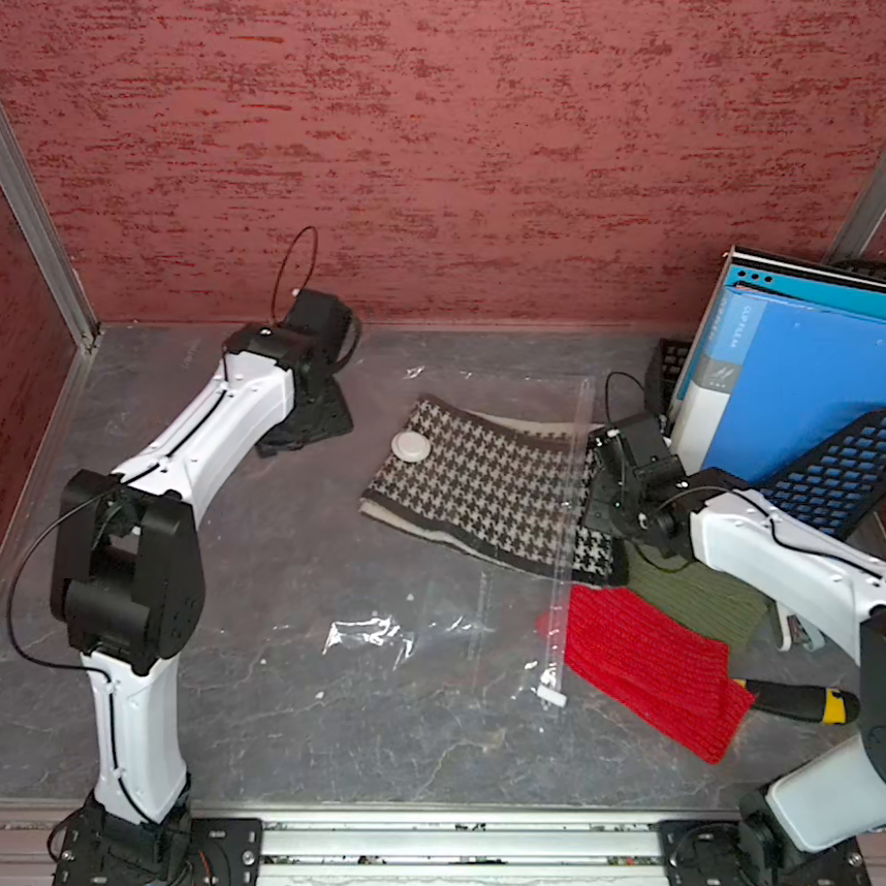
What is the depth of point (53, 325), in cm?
118.6
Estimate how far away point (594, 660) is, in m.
0.871
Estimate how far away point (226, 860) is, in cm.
74.9
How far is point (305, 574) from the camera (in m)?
0.980
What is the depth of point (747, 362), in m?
0.881
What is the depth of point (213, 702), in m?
0.859
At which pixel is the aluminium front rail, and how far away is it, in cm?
(317, 861), 76.5 cm
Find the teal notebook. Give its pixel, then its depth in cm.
(784, 274), 87.8 cm
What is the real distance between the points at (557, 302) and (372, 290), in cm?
30.1
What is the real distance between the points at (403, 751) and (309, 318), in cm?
48.4
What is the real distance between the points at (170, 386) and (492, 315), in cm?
52.7
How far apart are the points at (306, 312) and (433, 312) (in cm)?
50.7
